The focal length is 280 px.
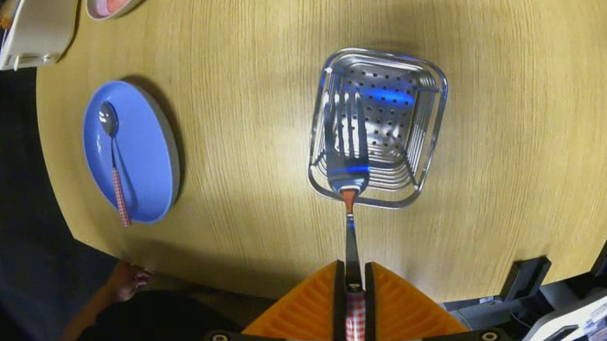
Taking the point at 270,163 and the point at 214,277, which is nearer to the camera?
the point at 270,163

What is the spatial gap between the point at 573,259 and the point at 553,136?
226 millimetres

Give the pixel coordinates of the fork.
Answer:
(347,146)

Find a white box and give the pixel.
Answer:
[41, 16]

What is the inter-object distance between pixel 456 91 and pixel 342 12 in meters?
0.14

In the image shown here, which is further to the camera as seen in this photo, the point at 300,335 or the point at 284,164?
the point at 284,164

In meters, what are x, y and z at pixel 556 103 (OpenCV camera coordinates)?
(0.247, -0.074, 0.190)

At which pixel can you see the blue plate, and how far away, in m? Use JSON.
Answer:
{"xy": [145, 154], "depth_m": 0.338}

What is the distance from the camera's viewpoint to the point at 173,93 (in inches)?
11.88

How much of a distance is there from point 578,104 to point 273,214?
1.209ft

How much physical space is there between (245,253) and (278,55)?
0.28 m

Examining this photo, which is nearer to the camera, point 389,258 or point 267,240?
point 389,258

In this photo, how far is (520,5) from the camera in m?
0.16

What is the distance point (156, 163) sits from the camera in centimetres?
33.6

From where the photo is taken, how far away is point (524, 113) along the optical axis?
0.21 m

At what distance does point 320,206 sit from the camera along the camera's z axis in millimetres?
301

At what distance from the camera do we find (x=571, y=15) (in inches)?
5.64

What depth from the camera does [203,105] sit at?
0.969 feet

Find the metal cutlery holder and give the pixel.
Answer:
(413, 90)

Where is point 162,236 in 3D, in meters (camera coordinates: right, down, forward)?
(-0.225, 0.120, 0.398)

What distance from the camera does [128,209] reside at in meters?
0.37
